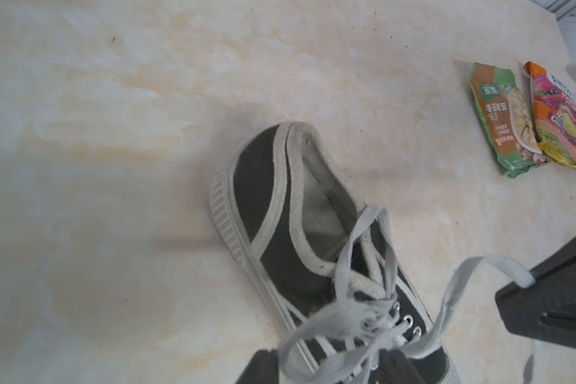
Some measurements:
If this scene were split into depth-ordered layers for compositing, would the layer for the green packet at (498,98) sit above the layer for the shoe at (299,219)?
no
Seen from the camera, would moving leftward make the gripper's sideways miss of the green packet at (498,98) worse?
yes
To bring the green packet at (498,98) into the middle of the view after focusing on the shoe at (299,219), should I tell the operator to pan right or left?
right
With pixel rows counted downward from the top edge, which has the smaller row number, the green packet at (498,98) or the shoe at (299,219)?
the green packet
